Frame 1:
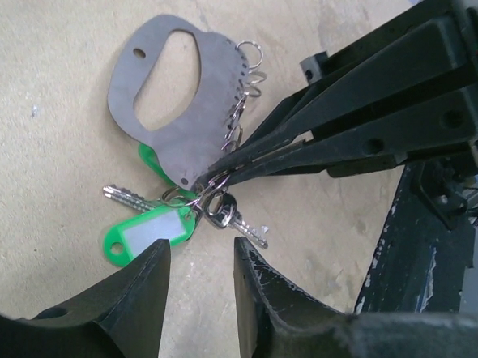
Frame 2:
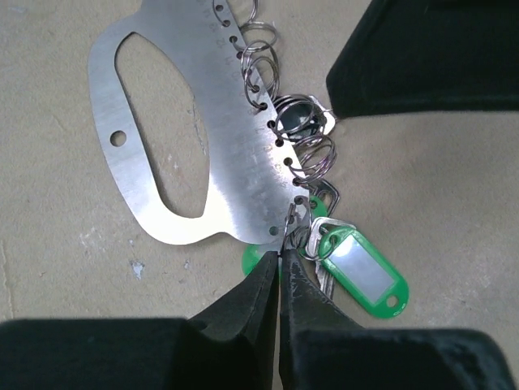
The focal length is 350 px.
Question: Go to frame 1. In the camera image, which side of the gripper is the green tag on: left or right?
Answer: Left.

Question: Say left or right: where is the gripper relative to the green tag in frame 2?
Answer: Left.

